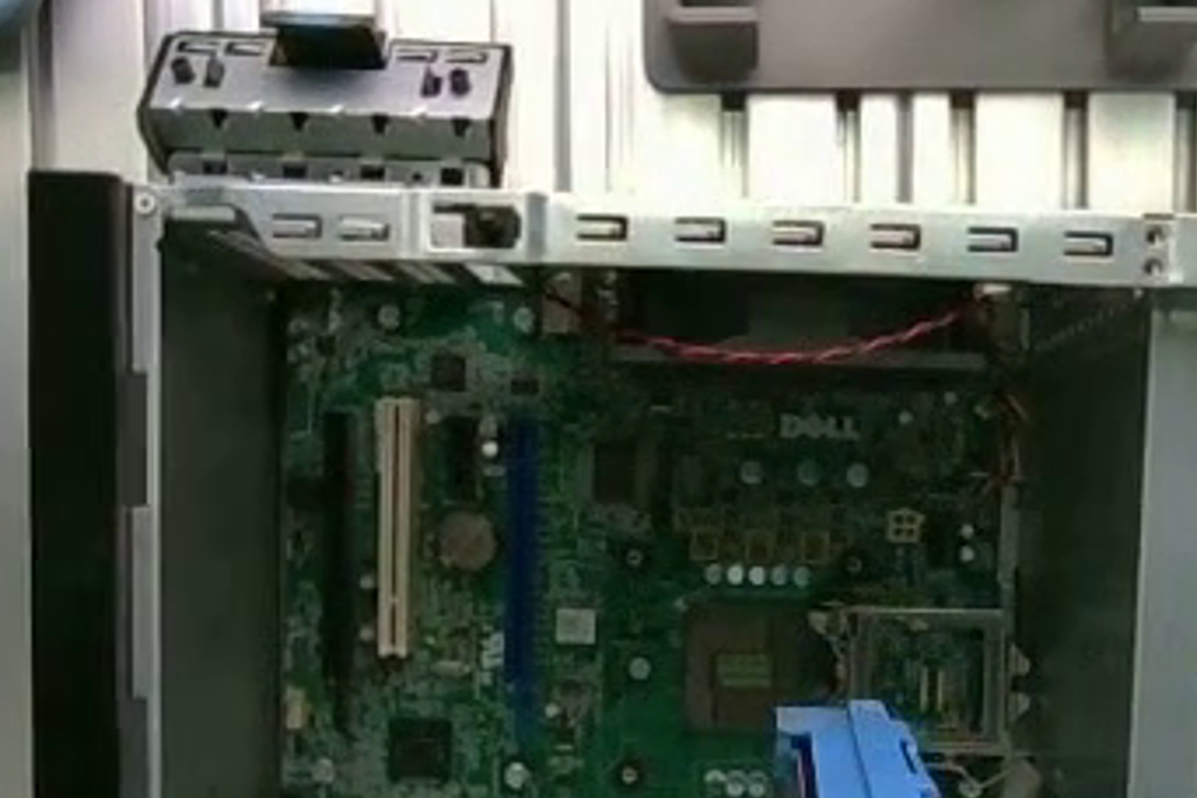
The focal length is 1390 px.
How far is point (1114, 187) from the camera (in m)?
0.483
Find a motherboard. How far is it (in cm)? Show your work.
Location: (575, 544)
Edge pixels: (283, 642), (1011, 653)
Apparent size = sqrt((1011 - 283)^2 + (653 - 642)^2) = 728 px
Real size ≈ 24.5 cm
Depth = focal length * real size / apparent size = 1390 * 24.5 / 728 = 46.8 cm
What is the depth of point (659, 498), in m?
0.468
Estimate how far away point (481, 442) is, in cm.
46.3
